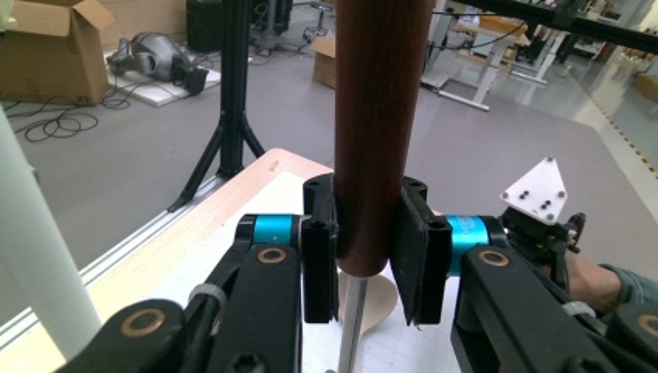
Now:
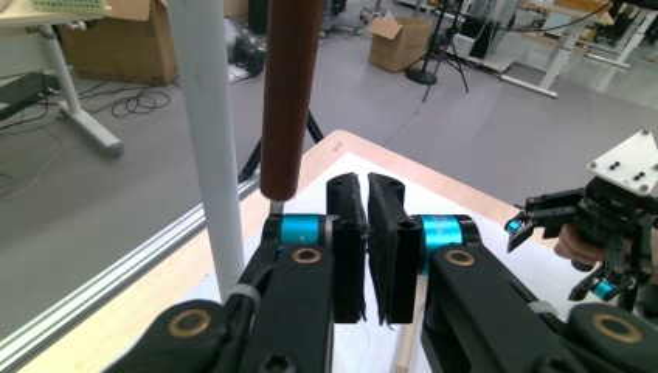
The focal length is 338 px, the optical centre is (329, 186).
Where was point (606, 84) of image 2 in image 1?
[529, 98]
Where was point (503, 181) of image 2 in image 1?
[446, 191]
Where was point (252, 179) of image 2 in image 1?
[191, 204]
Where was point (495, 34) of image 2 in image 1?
[431, 53]
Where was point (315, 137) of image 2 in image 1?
[258, 155]
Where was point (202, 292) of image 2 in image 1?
hidden
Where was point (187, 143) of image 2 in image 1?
[117, 168]
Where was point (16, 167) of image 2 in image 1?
out of view
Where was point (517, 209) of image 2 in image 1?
hidden
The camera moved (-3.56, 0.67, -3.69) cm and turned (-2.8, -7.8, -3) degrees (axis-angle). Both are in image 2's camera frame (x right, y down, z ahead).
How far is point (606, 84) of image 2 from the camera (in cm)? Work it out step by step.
Match in image 1: (529, 98)
Lens distortion: small
Corrected for the turn = (529, 98) rotated by (2.8, 7.8, 3) degrees = (606, 83)
Parallax in y = 83 − 84 = -1 px, too small to triangulate
Depth by eye ≈ 361.1 cm
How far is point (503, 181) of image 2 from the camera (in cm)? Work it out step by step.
Match in image 1: (446, 191)
Lens distortion: small
Corrected for the turn = (446, 191) rotated by (2.8, 7.8, 3) degrees = (500, 182)
Parallax in x = 500 − 503 = -3 px, too small to triangulate
Depth by eye ≈ 189.8 cm
